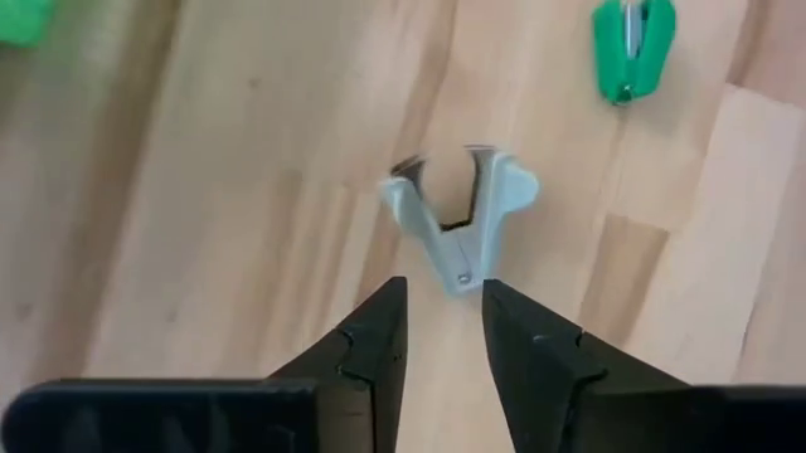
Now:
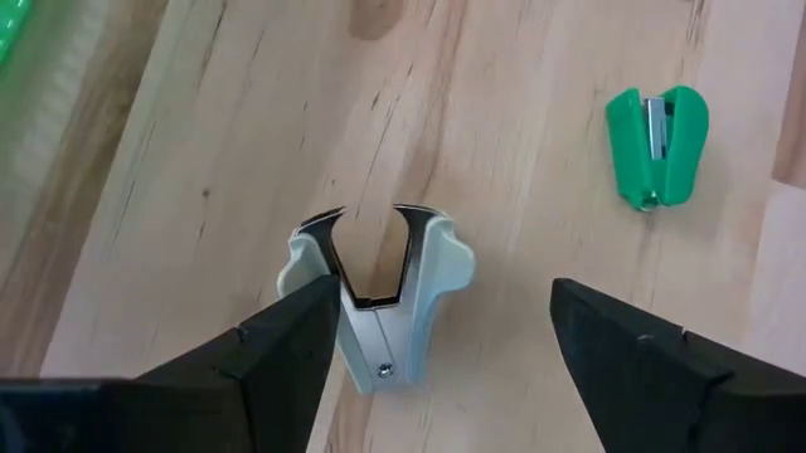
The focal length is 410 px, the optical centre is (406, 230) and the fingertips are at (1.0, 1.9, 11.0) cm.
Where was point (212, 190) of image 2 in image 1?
[257, 81]
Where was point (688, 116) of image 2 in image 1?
[659, 20]
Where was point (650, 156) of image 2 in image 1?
[626, 56]
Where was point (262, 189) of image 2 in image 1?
[301, 81]
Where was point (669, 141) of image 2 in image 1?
[642, 42]
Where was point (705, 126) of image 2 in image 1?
[674, 28]
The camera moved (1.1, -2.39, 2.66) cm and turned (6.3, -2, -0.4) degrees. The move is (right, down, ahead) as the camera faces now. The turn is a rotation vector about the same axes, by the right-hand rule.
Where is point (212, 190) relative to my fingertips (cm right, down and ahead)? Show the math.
Same point in image 1: (257, 81)
Lens distortion: small
Corrected for the turn = (257, 81) rotated by (-6.3, 2, 0.4) degrees = (278, 131)
Disparity in x = 278 − 212 = 66 px
Pixels from centre = 278 − 406 = -128 px
Depth = (focal length × move right − pixels from centre × move ahead) / disparity = (410 × 1.1 − (-128) × 2.66) / 66 = (451 − (-340.48)) / 66 = 791.48 / 66 = 12.0 cm
Right of the camera = (x − centre x) × depth / focal length = (212 − 406) × 12.0 / 410 = -5.7 cm
Down from the camera = (y − centre y) × depth / focal length = (190 − 230) × 12.0 / 410 = -1.2 cm
From the fingertips = (right, down, depth) − fingertips = (-5.7, -1.2, 12.0) − (1.0, 1.9, 11.0) = (-6.7, -3.1, 1.0) cm
Between the fingers? no
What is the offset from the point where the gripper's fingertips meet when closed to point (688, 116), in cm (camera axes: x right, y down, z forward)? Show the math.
Same point in image 1: (659, 20)
Lens distortion: small
Corrected for the turn = (659, 20) rotated by (-6.3, 2, 0.4) degrees = (668, 72)
Disparity in y = 72 − 116 = -44 px
Pixels from centre = 72 − 230 = -158 px
Depth = (focal length × move down − pixels from centre × move ahead) / disparity = (410 × (-2.39) − (-158) × 2.66) / (-44) = (-979.9 − (-420.28)) / (-44) = -559.62 / (-44) = 12.7 cm
Right of the camera ≈ 8.9 cm
Down from the camera ≈ -3.6 cm
From the fingertips = (right, down, depth) − fingertips = (8.9, -3.6, 12.7) − (1.0, 1.9, 11.0) = (7.9, -5.5, 1.7) cm
Between the fingers? no
